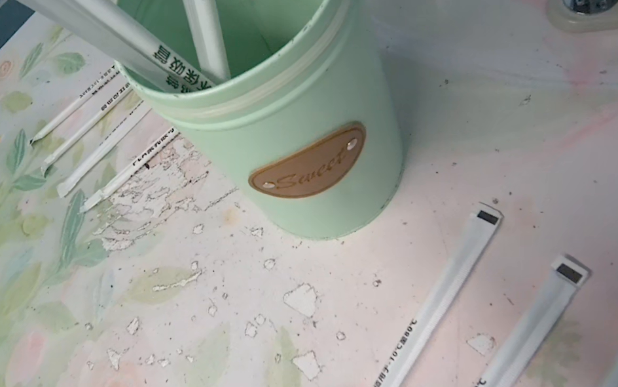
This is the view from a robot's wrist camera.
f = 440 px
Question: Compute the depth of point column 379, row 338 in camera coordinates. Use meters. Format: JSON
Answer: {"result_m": 0.258}

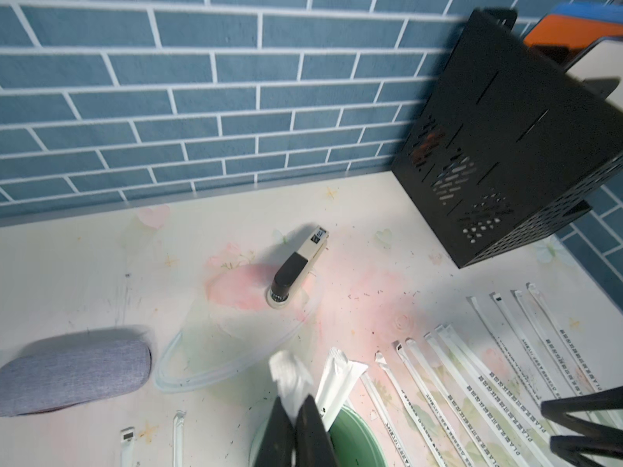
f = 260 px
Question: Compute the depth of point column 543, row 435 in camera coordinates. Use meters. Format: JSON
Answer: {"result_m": 0.380}

